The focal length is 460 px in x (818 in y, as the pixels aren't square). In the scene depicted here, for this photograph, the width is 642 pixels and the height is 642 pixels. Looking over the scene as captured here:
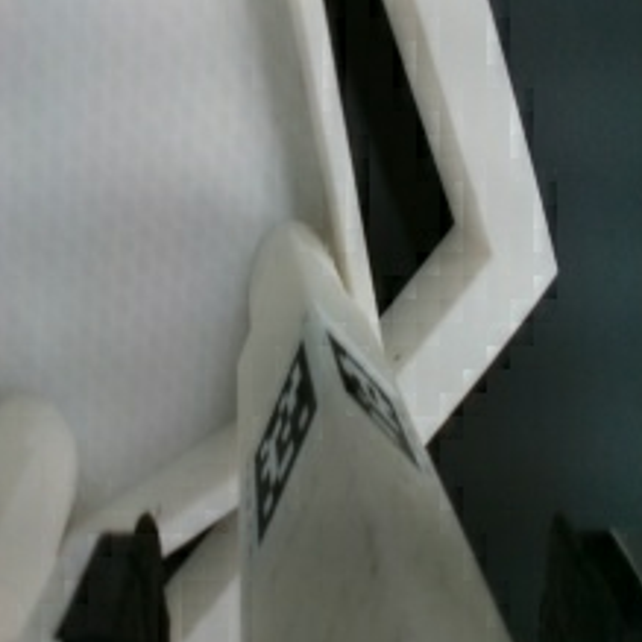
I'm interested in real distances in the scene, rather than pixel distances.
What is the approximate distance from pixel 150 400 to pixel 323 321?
9.6cm

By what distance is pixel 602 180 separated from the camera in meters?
0.198

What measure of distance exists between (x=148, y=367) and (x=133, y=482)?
0.027 metres

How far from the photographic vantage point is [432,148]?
0.591 ft

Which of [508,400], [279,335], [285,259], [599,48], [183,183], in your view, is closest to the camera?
[279,335]

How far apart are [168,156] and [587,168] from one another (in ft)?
0.555

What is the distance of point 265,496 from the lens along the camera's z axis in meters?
0.095

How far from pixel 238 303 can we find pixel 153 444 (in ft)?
0.146

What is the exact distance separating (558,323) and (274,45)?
5.60 inches

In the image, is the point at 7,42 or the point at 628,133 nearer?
the point at 7,42

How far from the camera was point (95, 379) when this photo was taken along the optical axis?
17.0cm

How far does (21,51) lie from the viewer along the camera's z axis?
0.146 m

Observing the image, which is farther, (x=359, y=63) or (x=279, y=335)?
(x=359, y=63)

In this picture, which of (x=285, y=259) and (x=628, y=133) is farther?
(x=628, y=133)

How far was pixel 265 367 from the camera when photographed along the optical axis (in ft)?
0.406

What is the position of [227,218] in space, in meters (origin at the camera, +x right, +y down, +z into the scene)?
(-0.034, -0.021, 0.168)

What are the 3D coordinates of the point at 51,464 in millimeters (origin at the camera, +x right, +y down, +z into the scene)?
(-93, 28, 162)

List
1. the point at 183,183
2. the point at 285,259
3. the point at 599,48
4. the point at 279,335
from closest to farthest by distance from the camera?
the point at 279,335 < the point at 285,259 < the point at 183,183 < the point at 599,48

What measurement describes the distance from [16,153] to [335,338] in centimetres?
11.8

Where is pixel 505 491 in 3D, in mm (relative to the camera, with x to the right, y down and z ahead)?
(87, 45, 219)

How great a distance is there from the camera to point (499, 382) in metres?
0.207

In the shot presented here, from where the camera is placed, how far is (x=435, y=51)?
0.146 meters

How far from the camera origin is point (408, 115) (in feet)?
0.581
